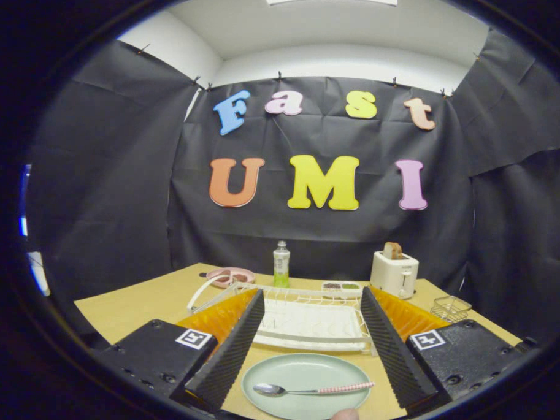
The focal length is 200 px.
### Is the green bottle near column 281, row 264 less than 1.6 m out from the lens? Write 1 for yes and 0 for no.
1

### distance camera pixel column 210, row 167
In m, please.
Approximately 1.051 m.

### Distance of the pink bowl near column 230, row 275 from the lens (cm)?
Approximately 76.0 cm.

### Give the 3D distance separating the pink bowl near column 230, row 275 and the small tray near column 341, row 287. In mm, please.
Approximately 452 mm.

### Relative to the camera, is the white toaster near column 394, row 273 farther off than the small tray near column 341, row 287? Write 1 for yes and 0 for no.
0

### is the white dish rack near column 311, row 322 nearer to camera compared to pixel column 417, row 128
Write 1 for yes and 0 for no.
1

